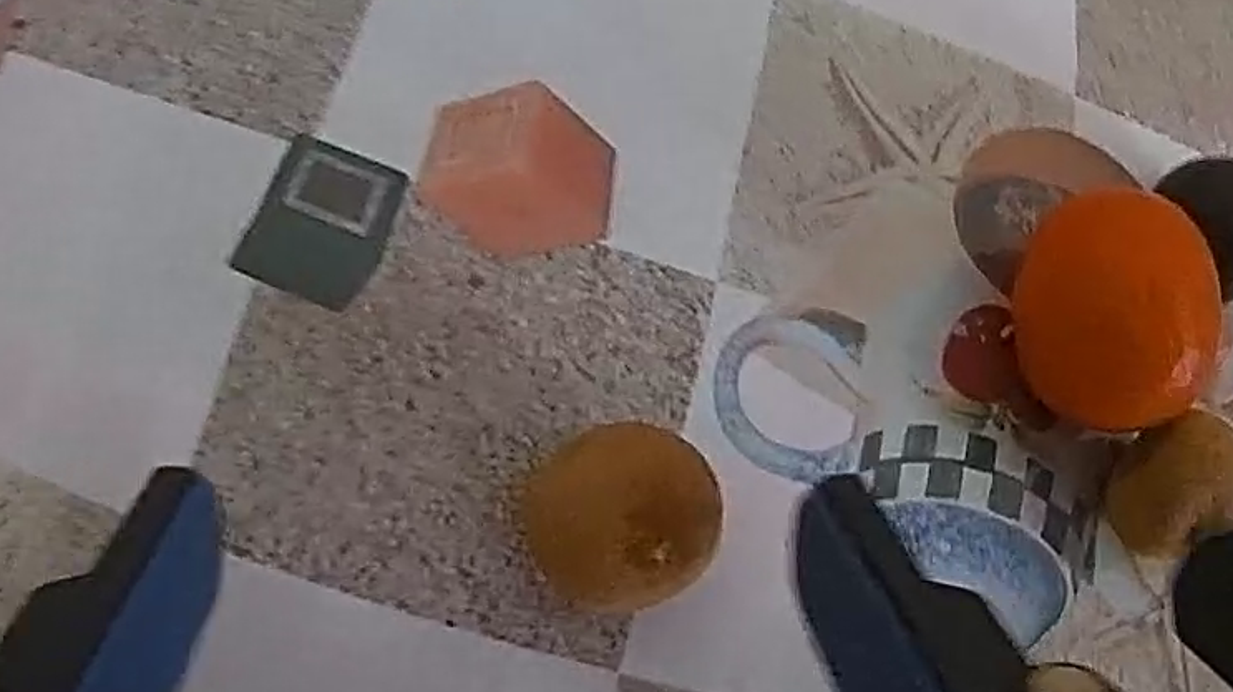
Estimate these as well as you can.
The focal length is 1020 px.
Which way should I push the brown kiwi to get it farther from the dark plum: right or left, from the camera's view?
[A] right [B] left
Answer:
B
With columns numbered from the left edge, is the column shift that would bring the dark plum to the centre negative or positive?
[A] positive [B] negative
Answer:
B
